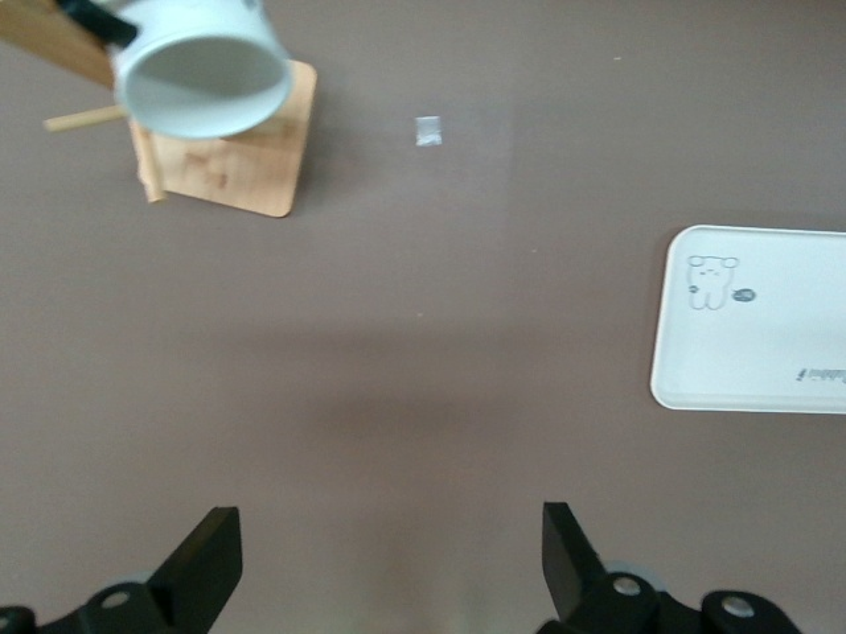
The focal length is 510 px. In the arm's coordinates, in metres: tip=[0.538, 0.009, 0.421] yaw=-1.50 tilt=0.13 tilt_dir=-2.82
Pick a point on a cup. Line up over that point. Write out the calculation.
Cup: at (206, 46)
Going straight down, the gripper lands at: (405, 299)
Error right in the image ≈ -0.103 m
Error up in the image ≈ 0.189 m
Image right, in the arm's axes = (cos(yaw), sin(yaw)) = (cos(-1.50), sin(-1.50)) = (0.071, -0.997)
Image up, in the arm's axes = (-sin(yaw), cos(yaw)) = (0.997, 0.071)
Move = error right × image right + error up × image up = -0.103 × (0.071, -0.997) + 0.189 × (0.997, 0.071) = (0.181, 0.116) m
Target = tip + move = (0.538, 0.009) + (0.181, 0.116) = (0.719, 0.125) m
Distance to move = √(0.181² + 0.116²) = 0.215 m
Already lined up (within 0.02 m)? 0.215 ≥ 0.02, so no
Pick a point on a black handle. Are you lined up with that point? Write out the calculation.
Black handle: at (115, 32)
Going straight down, the gripper lands at: (405, 299)
Error right in the image ≈ -0.138 m
Error up in the image ≈ 0.187 m
Image right, in the arm's axes = (cos(yaw), sin(yaw)) = (cos(-1.50), sin(-1.50)) = (0.071, -0.997)
Image up, in the arm's axes = (-sin(yaw), cos(yaw)) = (0.997, 0.071)
Move = error right × image right + error up × image up = -0.138 × (0.071, -0.997) + 0.187 × (0.997, 0.071) = (0.177, 0.151) m
Target = tip + move = (0.538, 0.009) + (0.177, 0.151) = (0.715, 0.160) m
Distance to move = √(0.177² + 0.151²) = 0.233 m
Lined up (within 0.02 m)? 0.233 ≥ 0.02, so no
